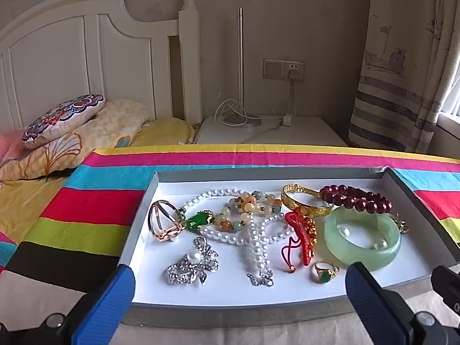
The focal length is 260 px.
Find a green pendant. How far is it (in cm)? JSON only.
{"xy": [205, 216], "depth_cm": 24.8}
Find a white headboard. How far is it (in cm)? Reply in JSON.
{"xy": [77, 43], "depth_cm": 81.6}
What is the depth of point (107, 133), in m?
0.75
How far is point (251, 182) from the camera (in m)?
0.29
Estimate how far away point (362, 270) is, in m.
0.10
